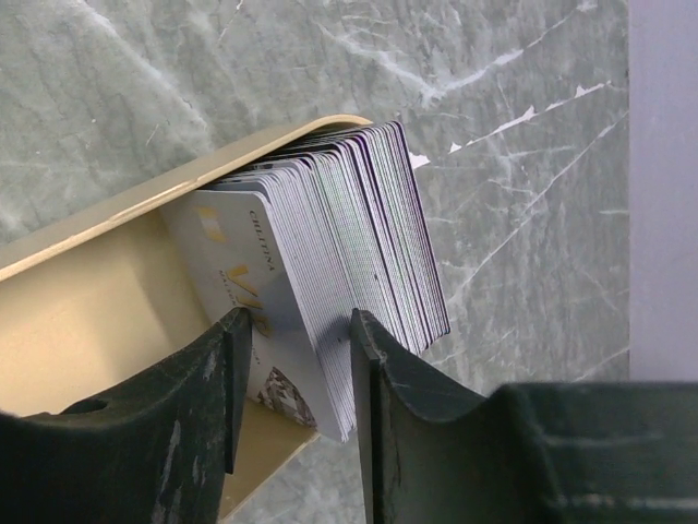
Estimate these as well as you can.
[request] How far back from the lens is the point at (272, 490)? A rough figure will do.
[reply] 22 cm
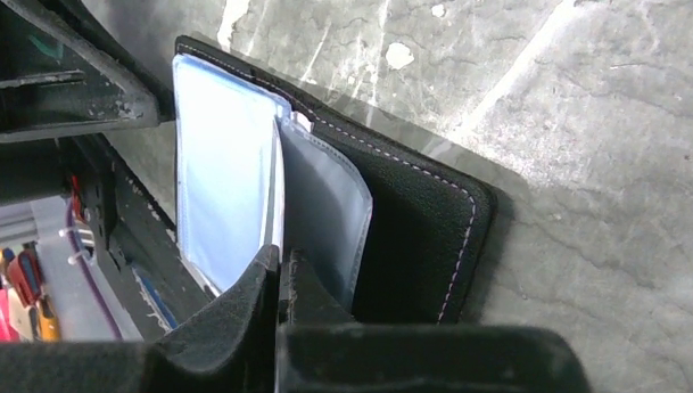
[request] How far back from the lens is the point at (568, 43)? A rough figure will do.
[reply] 10 cm
